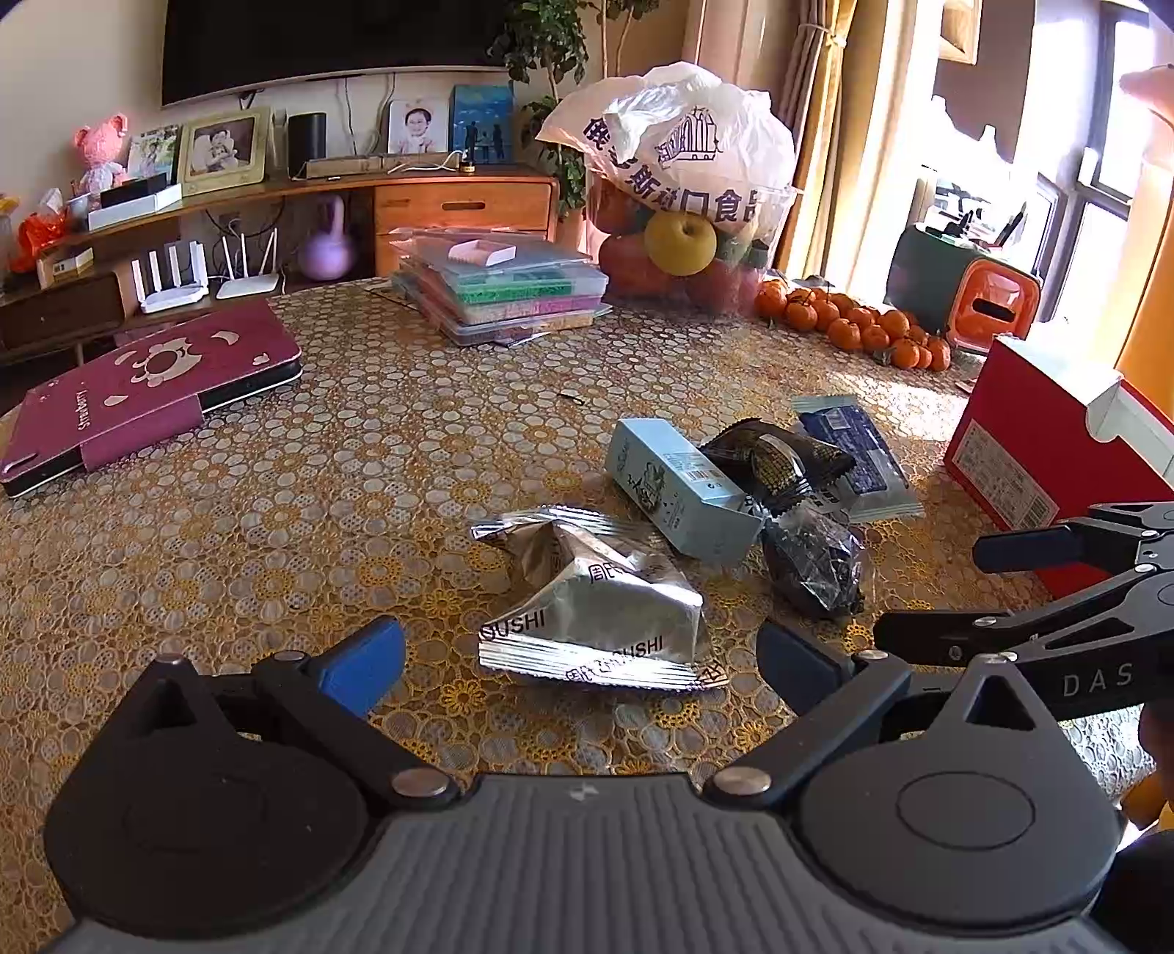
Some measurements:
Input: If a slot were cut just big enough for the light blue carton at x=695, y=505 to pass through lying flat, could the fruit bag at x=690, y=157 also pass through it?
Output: no
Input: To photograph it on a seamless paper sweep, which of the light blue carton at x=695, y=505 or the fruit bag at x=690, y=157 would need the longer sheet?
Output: the fruit bag
